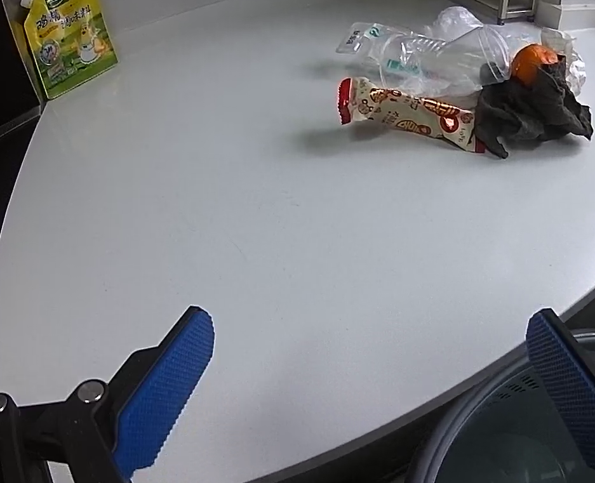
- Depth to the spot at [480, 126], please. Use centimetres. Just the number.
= 26.4
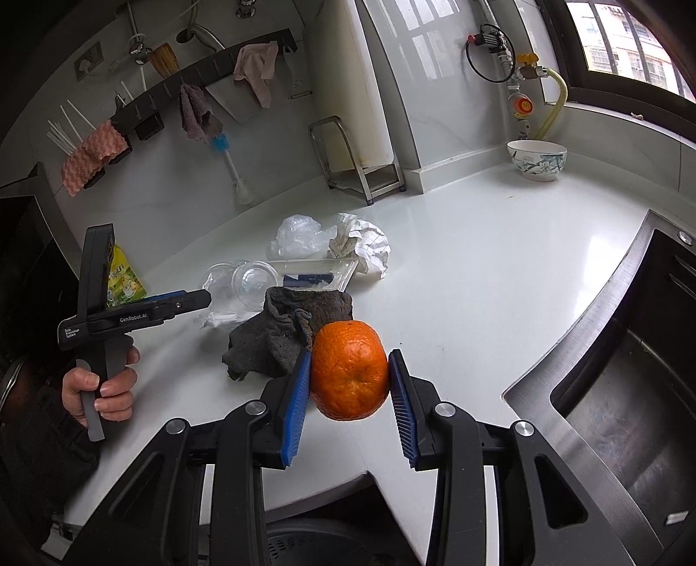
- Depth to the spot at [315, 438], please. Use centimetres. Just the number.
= 16.4
